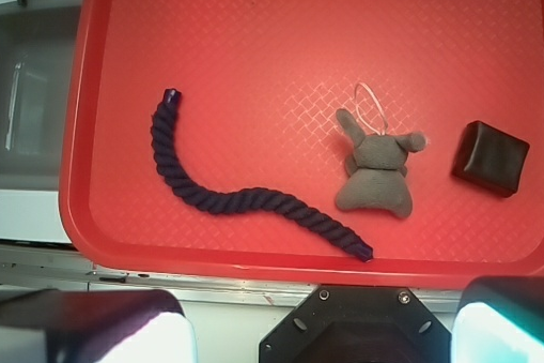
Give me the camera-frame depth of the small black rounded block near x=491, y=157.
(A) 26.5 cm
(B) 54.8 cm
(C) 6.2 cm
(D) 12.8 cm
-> (A)
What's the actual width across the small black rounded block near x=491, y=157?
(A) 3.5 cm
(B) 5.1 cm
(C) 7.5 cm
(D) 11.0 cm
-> (B)
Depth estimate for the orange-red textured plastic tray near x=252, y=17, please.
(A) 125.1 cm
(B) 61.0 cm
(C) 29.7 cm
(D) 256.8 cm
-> (C)
